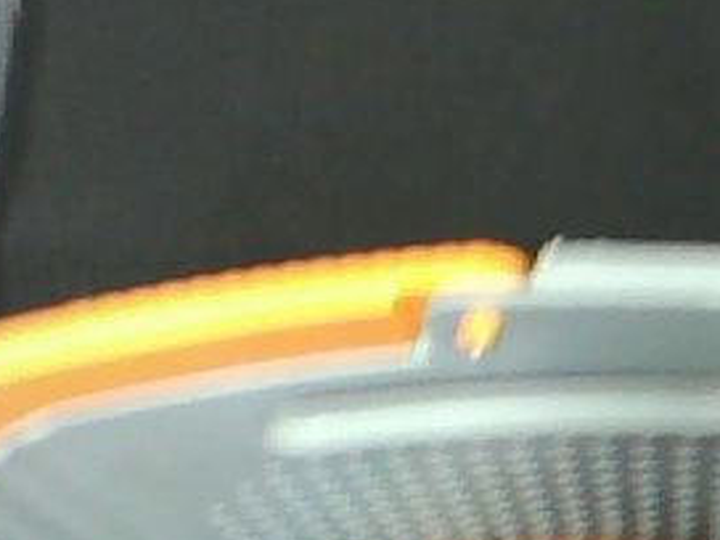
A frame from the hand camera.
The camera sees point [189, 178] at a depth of five hundred twenty-four millimetres.
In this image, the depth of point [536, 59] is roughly five hundred thirteen millimetres.
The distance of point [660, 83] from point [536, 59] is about fifty millimetres.
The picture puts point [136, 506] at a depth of three hundred thirty-five millimetres.
